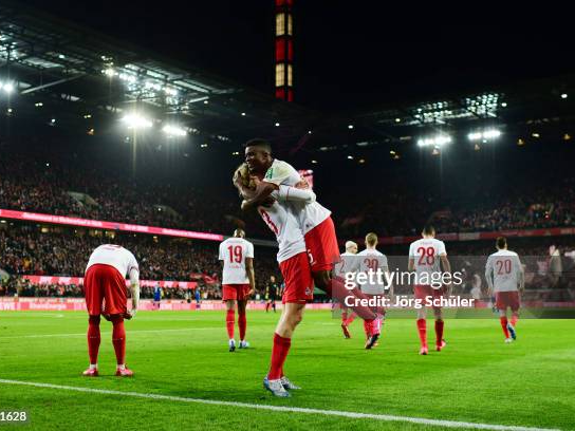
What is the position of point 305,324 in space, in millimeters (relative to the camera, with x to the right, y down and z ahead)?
(641, 3802, 23377)

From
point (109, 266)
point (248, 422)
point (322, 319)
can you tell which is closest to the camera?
point (248, 422)

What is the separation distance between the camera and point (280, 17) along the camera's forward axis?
227 ft

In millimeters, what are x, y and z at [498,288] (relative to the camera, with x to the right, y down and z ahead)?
(4814, 1678, 15453)

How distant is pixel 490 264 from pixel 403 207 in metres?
50.7

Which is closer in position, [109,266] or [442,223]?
[109,266]

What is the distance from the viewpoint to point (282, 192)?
645cm

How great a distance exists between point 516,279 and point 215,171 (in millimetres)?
54532

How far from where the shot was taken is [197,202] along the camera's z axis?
64.5 meters

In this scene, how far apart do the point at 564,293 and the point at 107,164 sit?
128ft

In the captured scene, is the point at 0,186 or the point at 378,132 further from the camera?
the point at 378,132

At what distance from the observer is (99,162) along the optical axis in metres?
59.4

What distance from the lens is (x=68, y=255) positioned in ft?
158

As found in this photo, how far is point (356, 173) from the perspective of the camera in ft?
235

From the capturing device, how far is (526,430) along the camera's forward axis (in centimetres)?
490

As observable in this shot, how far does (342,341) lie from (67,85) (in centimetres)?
3768

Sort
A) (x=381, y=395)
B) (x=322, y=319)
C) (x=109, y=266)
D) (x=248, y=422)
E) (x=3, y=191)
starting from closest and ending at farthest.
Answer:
(x=248, y=422)
(x=381, y=395)
(x=109, y=266)
(x=322, y=319)
(x=3, y=191)

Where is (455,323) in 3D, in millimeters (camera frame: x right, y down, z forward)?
(6198, 4010, 25007)

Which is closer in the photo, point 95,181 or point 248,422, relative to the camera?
point 248,422

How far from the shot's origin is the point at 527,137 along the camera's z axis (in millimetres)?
61019

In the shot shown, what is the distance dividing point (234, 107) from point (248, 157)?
44.9 metres

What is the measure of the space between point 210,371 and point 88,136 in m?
53.7

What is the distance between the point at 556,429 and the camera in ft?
16.3
